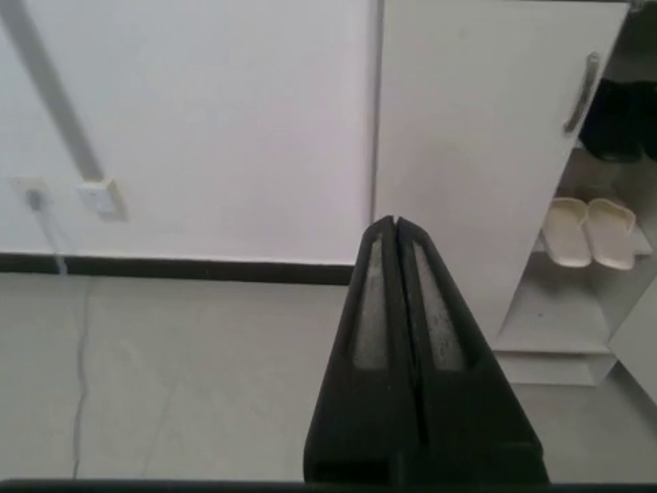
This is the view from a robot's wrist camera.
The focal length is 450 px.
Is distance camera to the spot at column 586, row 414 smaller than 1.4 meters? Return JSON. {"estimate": true}
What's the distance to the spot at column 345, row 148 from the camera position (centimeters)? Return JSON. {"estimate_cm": 78.8}
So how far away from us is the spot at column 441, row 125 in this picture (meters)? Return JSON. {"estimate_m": 0.459}
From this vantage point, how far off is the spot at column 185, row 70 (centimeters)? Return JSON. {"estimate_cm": 71.2}
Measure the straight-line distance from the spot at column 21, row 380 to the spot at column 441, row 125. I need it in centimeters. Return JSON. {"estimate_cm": 92.6}
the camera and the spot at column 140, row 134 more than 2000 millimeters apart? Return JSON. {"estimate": false}
